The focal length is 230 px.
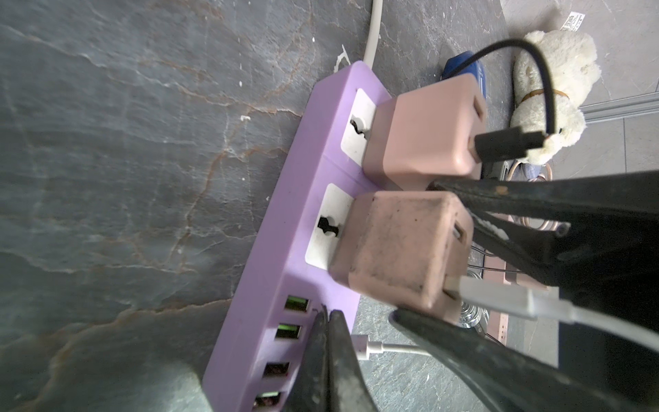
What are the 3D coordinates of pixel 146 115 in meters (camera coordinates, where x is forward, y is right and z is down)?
(0.084, -0.066, -0.028)

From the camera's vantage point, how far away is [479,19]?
13.31 inches

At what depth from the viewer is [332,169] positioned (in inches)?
3.97

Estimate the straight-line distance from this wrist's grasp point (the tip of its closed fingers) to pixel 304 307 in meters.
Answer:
0.014

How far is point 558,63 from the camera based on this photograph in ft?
1.408

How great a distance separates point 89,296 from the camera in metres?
0.074

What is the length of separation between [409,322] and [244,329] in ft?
0.200

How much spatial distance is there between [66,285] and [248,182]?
66 millimetres

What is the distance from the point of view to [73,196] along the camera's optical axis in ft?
0.236

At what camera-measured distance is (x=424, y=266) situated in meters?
0.075

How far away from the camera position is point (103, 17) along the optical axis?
0.077 metres

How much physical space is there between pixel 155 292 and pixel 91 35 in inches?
3.31

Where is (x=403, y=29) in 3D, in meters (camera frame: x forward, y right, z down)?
(0.200, 0.066, -0.136)

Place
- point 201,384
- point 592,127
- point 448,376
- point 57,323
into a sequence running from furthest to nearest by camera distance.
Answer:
1. point 592,127
2. point 448,376
3. point 201,384
4. point 57,323

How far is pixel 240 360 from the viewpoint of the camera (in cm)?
8.3

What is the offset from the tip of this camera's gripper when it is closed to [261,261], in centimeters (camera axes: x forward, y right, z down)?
(0.3, -2.9, -2.5)

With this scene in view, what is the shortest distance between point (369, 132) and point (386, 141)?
0.012 meters

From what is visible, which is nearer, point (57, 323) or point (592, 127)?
point (57, 323)

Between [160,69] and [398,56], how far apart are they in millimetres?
177

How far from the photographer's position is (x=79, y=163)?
7.3 cm

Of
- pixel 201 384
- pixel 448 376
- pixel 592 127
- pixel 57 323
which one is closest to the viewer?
pixel 57 323

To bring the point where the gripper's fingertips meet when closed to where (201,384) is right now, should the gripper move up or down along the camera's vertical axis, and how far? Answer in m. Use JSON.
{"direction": "down", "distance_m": 0.022}

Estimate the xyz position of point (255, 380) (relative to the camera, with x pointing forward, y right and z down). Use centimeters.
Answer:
(7.9, -2.5, 5.9)

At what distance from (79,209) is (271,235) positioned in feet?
0.203

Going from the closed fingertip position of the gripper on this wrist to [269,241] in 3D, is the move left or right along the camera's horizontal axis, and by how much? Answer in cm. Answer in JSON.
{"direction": "left", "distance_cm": 2.5}

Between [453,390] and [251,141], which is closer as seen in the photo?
[251,141]

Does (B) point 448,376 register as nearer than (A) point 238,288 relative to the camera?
No
